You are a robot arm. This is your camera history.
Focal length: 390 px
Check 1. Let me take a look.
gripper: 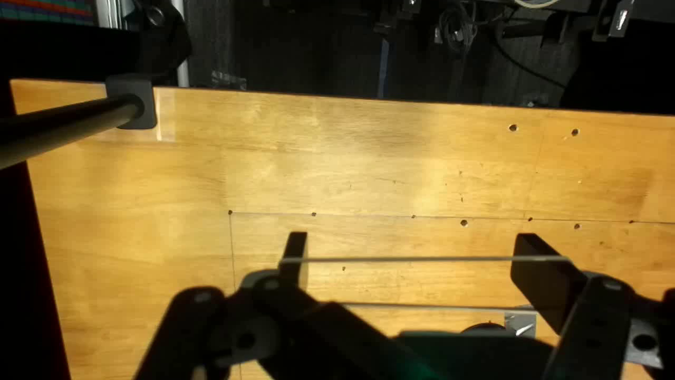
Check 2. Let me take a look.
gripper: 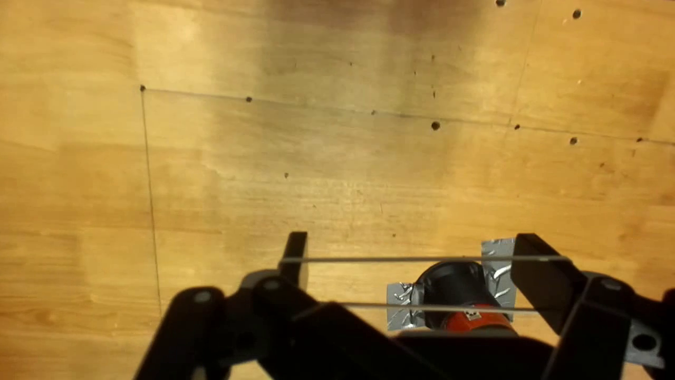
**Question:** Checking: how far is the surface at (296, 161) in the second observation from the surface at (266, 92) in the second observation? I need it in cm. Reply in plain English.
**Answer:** roughly 7.8cm

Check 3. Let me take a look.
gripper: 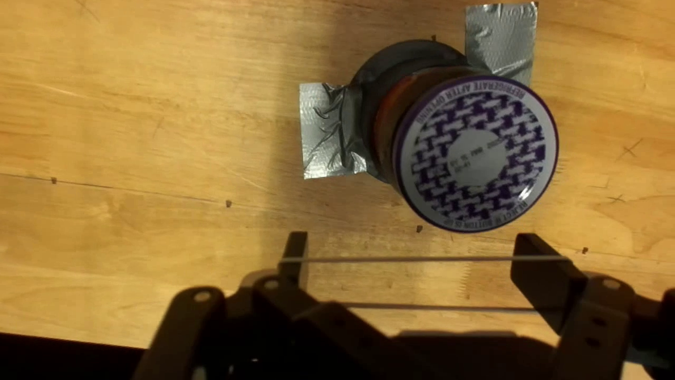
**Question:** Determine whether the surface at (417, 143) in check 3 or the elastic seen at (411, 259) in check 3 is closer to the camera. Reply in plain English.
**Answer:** The surface at (417, 143) in check 3 is closer.

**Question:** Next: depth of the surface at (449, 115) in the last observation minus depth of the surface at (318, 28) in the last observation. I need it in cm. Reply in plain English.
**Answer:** Looks like -10.6cm.

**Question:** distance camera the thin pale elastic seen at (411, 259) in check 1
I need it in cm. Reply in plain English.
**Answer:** Approximately 51.7cm.

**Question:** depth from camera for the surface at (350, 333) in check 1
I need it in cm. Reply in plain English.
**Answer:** About 8.8cm from the camera.

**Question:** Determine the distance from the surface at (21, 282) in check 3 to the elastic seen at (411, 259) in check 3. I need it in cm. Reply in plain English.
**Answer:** It's about 33.1cm.

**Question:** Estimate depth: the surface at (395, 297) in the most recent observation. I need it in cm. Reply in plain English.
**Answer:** Maybe 33.7cm.

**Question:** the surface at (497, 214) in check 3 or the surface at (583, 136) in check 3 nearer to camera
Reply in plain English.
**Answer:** That would be the surface at (497, 214) in check 3.

